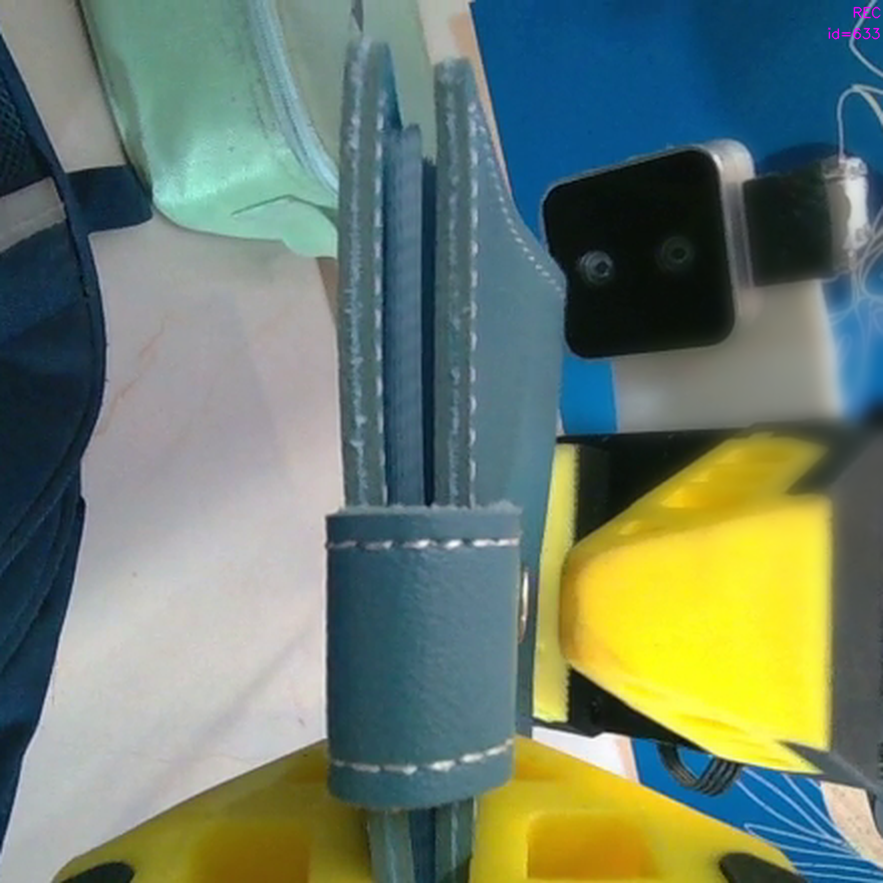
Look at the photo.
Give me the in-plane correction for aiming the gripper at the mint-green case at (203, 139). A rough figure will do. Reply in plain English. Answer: 4 inches left and 2 inches up, roughly.
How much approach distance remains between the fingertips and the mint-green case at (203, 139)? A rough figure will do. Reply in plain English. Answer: Close to 13 inches.
